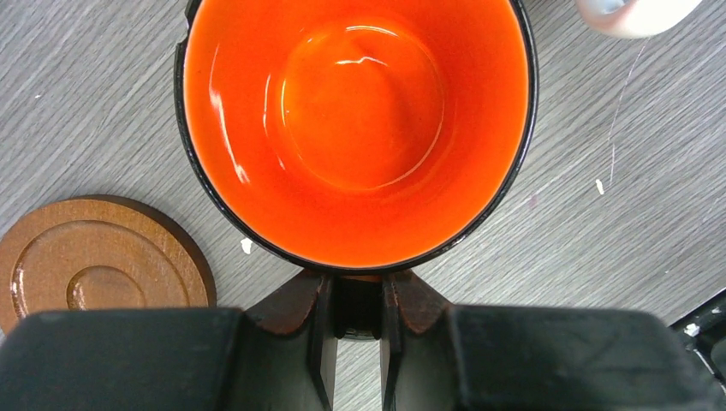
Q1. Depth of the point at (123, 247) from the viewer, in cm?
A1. 18.2 centimeters

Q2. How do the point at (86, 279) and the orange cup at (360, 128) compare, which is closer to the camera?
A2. the orange cup at (360, 128)

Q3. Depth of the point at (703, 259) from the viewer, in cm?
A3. 20.1 centimeters

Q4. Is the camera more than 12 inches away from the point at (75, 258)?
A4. no

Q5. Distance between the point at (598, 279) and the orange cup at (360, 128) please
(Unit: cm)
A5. 16.4 centimeters

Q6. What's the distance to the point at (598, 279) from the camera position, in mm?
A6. 202 millimeters

